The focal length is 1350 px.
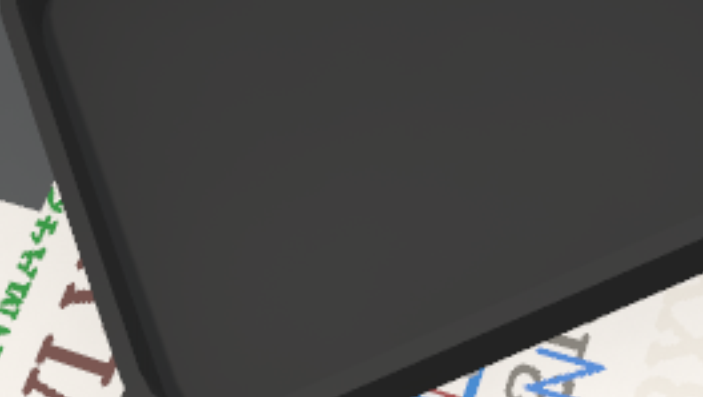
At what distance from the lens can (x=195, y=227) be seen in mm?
320

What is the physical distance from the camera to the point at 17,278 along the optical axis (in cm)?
32.8

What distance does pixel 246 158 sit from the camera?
32.5 cm

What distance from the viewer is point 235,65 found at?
33.7cm

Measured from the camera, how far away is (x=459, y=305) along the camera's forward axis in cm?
30.0

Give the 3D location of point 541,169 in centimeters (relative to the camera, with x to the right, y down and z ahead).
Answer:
(4.2, -0.6, 30.9)

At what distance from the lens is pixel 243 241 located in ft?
1.038

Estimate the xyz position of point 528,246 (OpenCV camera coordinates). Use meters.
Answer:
(0.038, 0.011, 0.302)

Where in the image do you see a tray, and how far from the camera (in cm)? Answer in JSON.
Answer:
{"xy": [432, 78], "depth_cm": 32.4}

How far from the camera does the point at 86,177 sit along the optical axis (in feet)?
1.072

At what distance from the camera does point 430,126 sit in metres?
0.319
